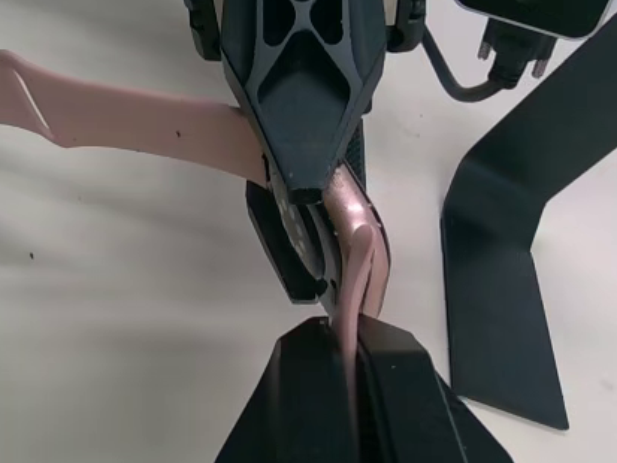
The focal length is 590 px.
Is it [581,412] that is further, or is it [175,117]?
[581,412]

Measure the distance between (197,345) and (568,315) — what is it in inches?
7.47

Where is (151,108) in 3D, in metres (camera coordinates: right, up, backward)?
(-0.029, 0.023, -0.110)

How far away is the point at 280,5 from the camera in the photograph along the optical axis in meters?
0.10

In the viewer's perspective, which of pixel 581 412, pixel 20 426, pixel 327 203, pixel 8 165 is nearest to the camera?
pixel 327 203

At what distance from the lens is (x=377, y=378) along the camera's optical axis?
7.2 cm

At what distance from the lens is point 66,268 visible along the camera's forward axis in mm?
161

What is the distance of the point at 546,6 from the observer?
6.32 inches

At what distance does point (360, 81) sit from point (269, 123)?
1.5 cm

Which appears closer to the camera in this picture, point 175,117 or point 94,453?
point 175,117

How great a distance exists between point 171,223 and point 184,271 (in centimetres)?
1.8

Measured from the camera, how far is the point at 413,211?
0.868ft

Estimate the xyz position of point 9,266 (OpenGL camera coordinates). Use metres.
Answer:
(-0.080, -0.009, -0.153)

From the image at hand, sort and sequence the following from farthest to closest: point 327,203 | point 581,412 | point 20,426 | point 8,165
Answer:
point 581,412
point 8,165
point 20,426
point 327,203

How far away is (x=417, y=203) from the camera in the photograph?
0.27 meters

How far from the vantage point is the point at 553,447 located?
0.22 meters

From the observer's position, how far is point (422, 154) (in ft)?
0.97

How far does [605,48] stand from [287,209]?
0.18m

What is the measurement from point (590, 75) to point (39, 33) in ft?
0.68

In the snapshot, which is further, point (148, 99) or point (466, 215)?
point (466, 215)

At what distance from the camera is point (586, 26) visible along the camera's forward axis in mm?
165

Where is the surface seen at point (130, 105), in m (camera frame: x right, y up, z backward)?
(-0.034, 0.024, -0.111)

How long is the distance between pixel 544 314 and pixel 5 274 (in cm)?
21.8
